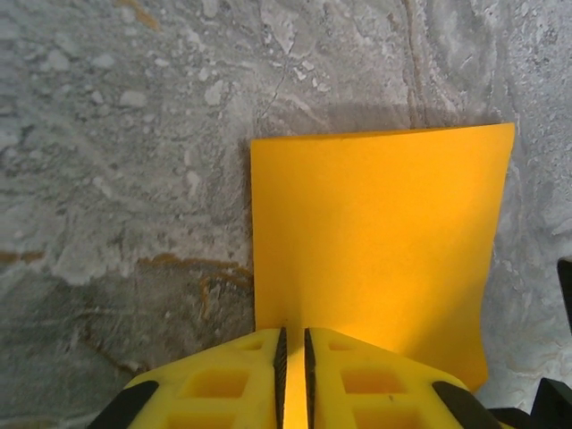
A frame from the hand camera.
In camera coordinates, the sheet located at x=384, y=241 has a depth of 10.5 cm.
In this image, the depth of the spot at x=29, y=392 is roughly 6.8 cm.
The distance from the camera to the spot at x=218, y=222 is 7.9 cm.
The picture puts the spot at x=367, y=257 at a depth of 10.3 cm.
The scene depth at the spot at x=271, y=216 is 8.4 cm.
The spot at x=479, y=88 sits 11.2 cm from the camera.
From where the picture was taken, the spot at x=448, y=310 is about 13.2 cm away.
Measured from the camera, the spot at x=298, y=345 is 9.9 cm away.
